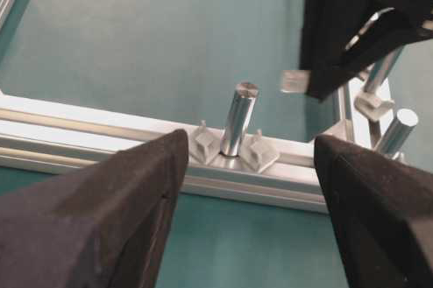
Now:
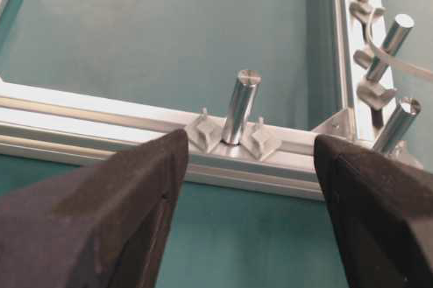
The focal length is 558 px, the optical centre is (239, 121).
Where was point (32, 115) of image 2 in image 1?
[32, 128]
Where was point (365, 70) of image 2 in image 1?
[363, 82]
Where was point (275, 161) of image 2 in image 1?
[274, 173]
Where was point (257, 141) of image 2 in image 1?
[255, 153]
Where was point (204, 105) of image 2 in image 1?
[202, 118]
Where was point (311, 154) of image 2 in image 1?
[309, 166]
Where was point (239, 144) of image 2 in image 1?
[238, 155]
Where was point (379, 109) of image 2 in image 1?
[376, 121]
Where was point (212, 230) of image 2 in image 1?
[211, 242]
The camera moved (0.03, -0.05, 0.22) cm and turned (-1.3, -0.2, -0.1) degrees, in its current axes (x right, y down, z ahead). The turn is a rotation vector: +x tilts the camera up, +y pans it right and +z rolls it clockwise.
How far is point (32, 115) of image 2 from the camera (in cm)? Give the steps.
In image 1: (32, 128)
Lens distortion: small
Corrected for the turn = (32, 128) rotated by (1.3, 0.2, 0.1) degrees = (34, 115)
Disparity in x = 34 - 32 = 2 px, too small to triangulate
Depth by eye ≈ 30.8 cm
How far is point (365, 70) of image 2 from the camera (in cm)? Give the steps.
In image 1: (363, 82)
Lens distortion: small
Corrected for the turn = (363, 82) rotated by (1.3, 0.2, 0.1) degrees = (365, 69)
Disparity in y = 69 - 70 = -1 px, too small to triangulate
Depth by eye ≈ 38.5 cm
